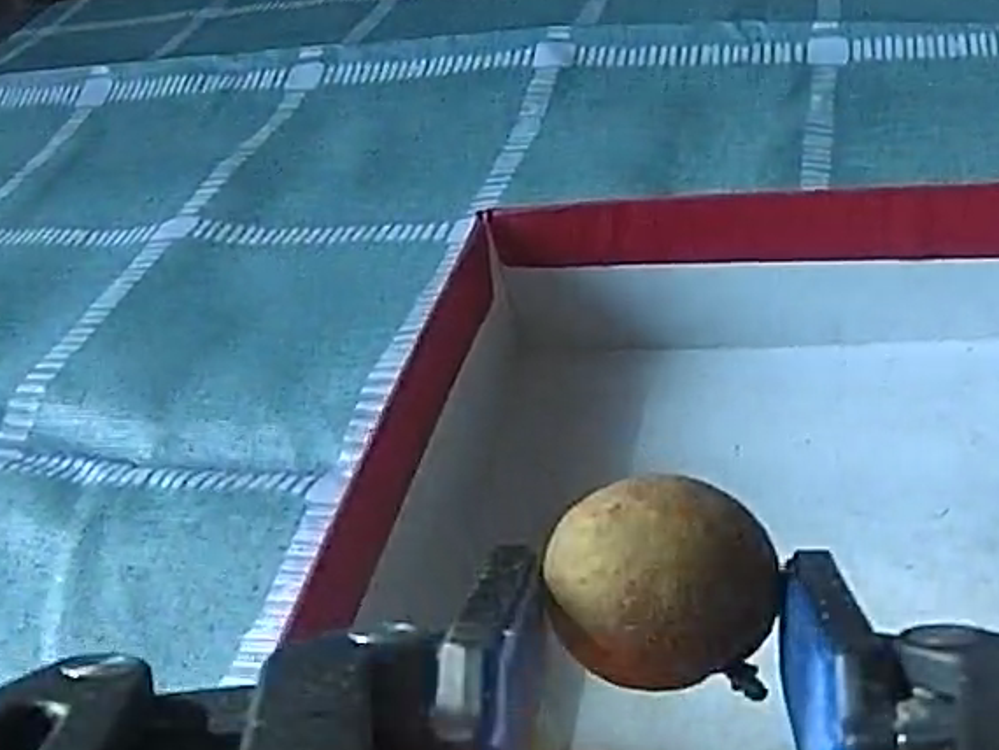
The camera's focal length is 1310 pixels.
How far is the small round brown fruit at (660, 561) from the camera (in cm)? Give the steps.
Real span: about 2.4 cm
Opposite edges: (656, 693), (663, 476)
Apparent span = sqrt((663 - 656)^2 + (693 - 476)^2) = 217 px
Distance = focal length * real span / apparent span = 1310 * 2.4 / 217 = 14.5 cm
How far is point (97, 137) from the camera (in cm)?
42.9
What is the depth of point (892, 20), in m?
0.425
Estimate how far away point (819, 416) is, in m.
0.252
